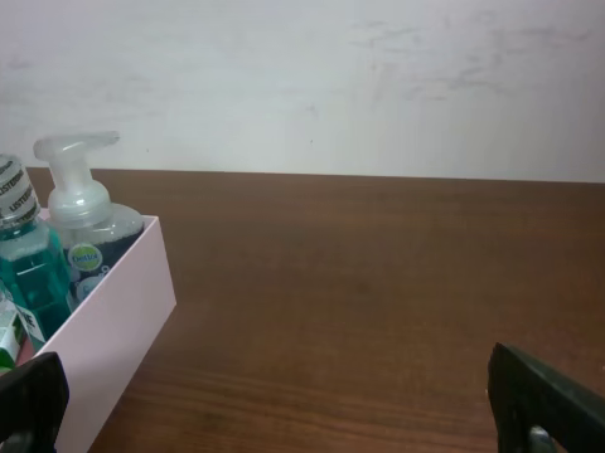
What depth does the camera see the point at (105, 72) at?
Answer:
23.0 inches
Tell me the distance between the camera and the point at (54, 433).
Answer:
3.3 inches
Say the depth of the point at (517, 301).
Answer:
14.9 inches
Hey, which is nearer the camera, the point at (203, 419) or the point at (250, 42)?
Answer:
the point at (203, 419)
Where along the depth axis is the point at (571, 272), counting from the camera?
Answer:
16.4 inches
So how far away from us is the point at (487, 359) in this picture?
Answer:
12.6 inches
